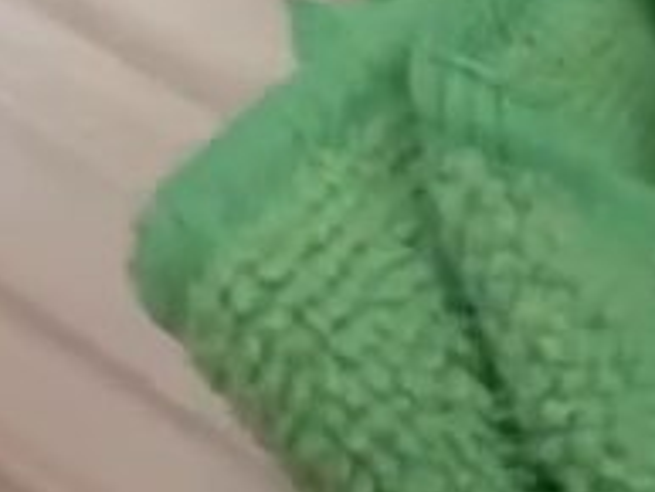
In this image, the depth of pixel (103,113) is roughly 0.16 metres.
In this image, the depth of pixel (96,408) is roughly 0.16 metres.
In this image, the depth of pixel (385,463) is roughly 0.07 metres.
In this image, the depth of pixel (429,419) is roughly 0.07 metres.
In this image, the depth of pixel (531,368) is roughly 0.07 metres.
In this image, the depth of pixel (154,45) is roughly 0.16 metres.
